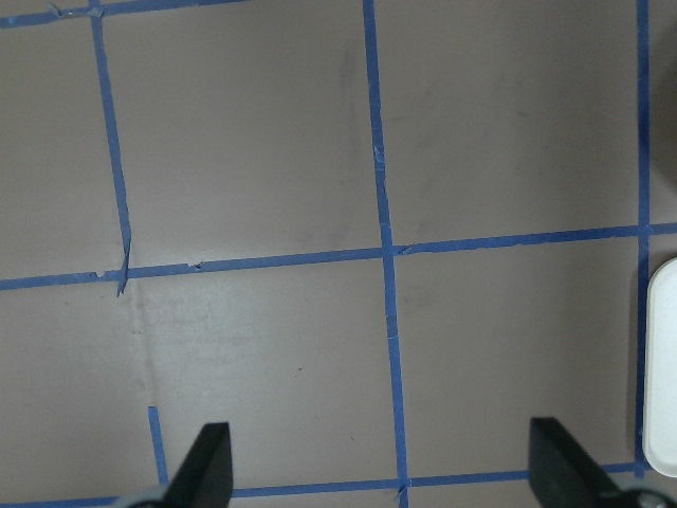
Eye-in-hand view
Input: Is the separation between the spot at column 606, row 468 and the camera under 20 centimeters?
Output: no
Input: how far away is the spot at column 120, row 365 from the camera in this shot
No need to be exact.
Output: Along the camera's viewing axis, the spot at column 120, row 365 is 49 centimeters out.
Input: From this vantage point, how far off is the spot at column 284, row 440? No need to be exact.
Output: Looking through the camera, the spot at column 284, row 440 is about 50 centimeters away.
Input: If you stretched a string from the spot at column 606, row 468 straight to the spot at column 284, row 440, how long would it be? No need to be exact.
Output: The real-world distance between the spot at column 606, row 468 and the spot at column 284, row 440 is approximately 33 centimeters.
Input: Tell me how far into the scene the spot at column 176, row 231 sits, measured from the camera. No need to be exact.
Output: From the lens, the spot at column 176, row 231 is about 46 centimeters away.
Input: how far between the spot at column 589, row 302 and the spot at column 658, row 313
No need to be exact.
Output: Taking depth into account, the spot at column 589, row 302 and the spot at column 658, row 313 are 7 centimeters apart.
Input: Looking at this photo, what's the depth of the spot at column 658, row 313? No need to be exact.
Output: The range from the camera to the spot at column 658, row 313 is 46 centimeters.
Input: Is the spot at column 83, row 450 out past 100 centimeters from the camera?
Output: no
